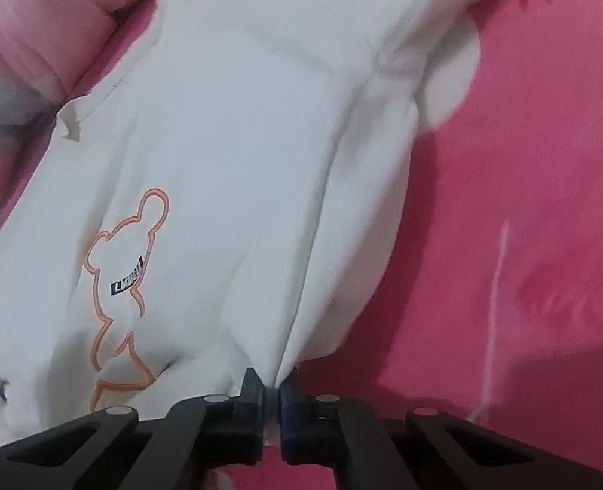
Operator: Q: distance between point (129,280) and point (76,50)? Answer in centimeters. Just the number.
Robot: 25.1
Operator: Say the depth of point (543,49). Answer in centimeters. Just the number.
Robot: 18.4
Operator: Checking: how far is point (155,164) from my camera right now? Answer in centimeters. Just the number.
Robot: 30.0
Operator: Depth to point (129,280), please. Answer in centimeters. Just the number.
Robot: 28.4
